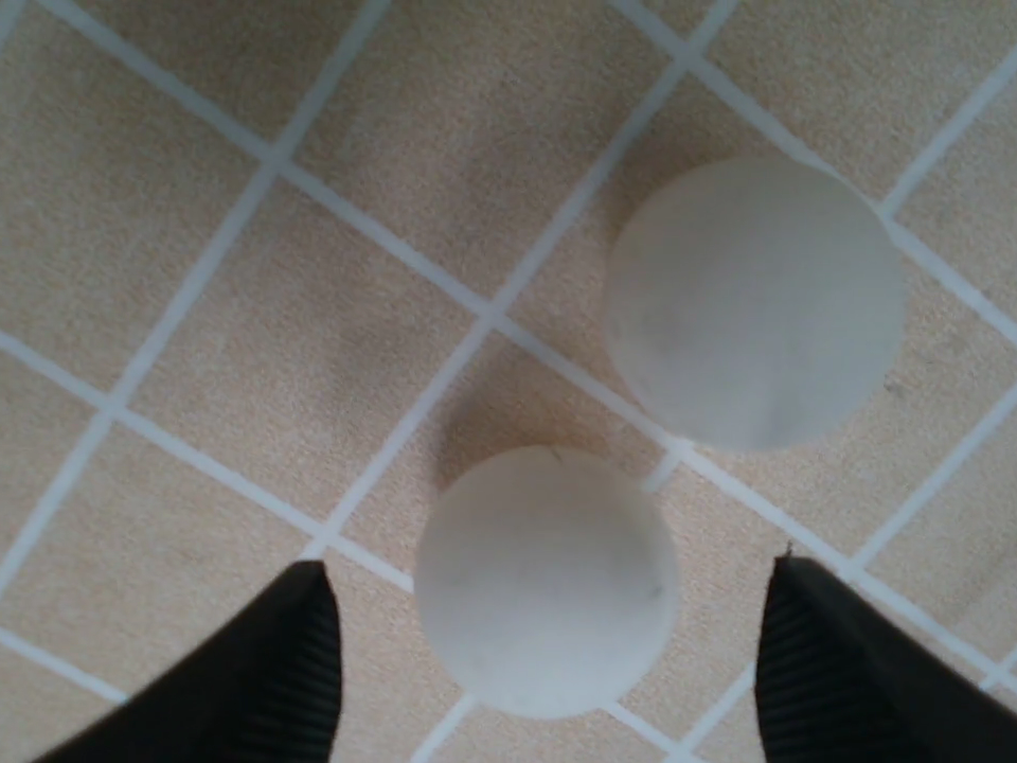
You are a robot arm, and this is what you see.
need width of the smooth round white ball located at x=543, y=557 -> It's about 0.04 metres across.
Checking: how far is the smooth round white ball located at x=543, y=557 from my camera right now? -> The camera is 0.13 metres from the smooth round white ball located at x=543, y=557.
